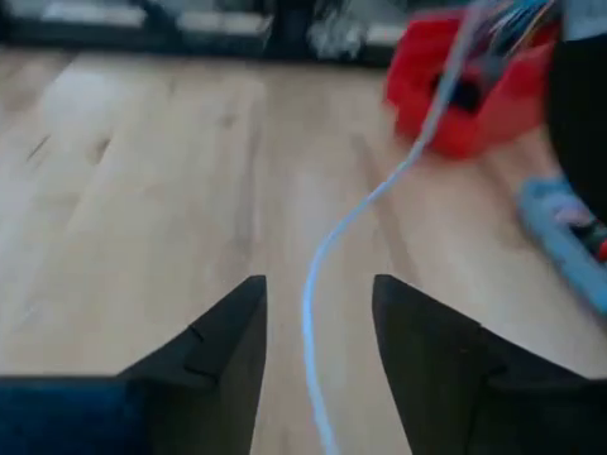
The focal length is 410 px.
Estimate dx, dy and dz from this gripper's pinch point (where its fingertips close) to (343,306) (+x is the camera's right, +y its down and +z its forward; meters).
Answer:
(0.018, 0.028, 0.132)

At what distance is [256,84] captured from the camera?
45.3cm

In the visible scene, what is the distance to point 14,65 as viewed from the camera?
42.8cm

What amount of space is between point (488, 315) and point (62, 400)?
0.837 ft

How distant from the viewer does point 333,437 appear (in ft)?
0.611

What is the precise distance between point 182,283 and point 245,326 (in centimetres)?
17.7

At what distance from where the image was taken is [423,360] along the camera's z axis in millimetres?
78

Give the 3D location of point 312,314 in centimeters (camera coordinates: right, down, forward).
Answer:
(0.5, 4.9, 23.5)

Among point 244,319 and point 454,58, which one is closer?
point 244,319

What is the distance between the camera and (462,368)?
6.5cm

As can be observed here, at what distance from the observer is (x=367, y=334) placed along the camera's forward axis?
22.9cm

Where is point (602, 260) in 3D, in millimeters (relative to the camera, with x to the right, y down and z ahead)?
(195, 22, 277)

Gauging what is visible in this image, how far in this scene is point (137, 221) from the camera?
273mm

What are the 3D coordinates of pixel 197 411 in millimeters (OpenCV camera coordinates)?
(-12, 21, 47)

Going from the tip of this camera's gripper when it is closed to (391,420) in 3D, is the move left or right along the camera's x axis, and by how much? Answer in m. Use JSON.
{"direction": "right", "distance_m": 0.036}

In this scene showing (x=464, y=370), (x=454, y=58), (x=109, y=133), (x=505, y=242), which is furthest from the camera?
(x=454, y=58)

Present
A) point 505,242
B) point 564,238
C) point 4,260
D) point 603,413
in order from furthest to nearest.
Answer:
point 505,242 → point 564,238 → point 4,260 → point 603,413

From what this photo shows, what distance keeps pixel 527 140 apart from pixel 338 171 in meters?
0.214

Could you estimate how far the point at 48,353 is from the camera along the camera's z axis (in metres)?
0.197

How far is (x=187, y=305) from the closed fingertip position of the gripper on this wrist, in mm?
141

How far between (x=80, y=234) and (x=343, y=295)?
171 mm

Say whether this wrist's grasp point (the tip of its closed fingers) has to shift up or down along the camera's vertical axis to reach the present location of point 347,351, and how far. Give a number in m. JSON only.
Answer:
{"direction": "down", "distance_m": 0.048}

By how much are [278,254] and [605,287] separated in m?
0.194

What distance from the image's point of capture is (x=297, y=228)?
288 mm

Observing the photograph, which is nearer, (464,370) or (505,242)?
(464,370)

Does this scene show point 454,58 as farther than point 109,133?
Yes

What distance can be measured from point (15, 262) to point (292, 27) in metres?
0.402
